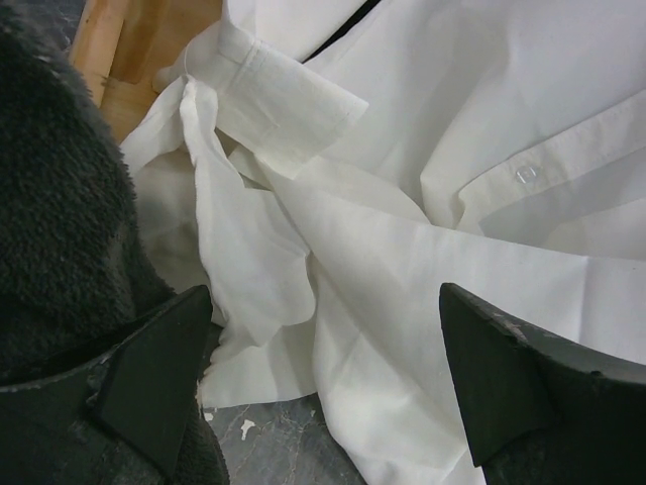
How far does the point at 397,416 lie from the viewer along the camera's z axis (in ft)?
0.705

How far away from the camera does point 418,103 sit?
27.2cm

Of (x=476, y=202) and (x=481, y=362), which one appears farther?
(x=476, y=202)

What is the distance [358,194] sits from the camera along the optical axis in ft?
0.776

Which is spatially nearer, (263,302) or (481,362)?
(481,362)

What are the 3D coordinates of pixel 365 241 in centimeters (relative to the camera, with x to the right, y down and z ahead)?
(1.7, 0.0, 18.5)

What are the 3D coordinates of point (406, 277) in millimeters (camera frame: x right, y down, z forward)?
(35, 16, 180)

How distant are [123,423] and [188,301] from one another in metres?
0.046

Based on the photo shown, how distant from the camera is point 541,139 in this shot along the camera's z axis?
24.6 centimetres

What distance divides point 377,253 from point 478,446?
3.65 inches

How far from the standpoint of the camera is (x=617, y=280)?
0.524ft

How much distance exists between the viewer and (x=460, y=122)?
0.785 ft

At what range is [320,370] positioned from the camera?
20.3cm

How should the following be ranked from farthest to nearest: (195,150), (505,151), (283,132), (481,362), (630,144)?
(505,151) → (630,144) → (283,132) → (195,150) → (481,362)

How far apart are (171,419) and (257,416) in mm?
129

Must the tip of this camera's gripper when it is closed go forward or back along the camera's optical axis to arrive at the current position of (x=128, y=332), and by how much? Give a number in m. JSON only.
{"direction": "back", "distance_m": 0.052}

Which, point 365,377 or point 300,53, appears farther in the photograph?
point 300,53

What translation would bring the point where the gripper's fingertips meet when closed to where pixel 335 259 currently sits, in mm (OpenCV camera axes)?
(5, -11, 39)

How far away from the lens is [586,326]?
0.519ft

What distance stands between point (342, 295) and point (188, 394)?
3.58 inches

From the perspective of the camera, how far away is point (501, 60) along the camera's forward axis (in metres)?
0.218

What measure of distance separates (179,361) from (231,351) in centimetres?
4.5

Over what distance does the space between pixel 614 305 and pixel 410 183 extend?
14.7cm

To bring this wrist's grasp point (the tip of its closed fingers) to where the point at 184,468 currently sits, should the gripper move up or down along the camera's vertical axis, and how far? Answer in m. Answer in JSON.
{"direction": "down", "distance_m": 0.049}

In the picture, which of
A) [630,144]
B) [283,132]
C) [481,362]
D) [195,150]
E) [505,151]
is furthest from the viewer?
[505,151]

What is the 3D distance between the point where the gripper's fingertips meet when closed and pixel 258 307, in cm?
3.2

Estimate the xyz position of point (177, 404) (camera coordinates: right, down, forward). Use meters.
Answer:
(-0.045, 0.048, 0.115)
